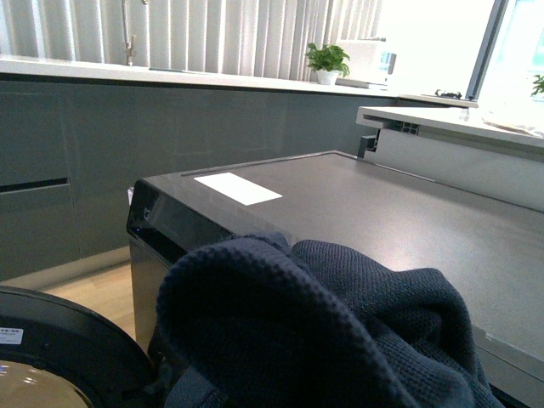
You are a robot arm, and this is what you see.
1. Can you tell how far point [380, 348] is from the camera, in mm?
~69mm
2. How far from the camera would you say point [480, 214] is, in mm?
~571mm
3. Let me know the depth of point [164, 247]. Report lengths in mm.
~466mm
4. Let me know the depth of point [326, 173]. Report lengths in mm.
~687mm
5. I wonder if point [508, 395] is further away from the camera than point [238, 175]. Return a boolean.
false
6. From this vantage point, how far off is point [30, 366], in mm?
~473mm
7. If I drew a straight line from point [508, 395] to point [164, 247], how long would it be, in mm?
~402mm
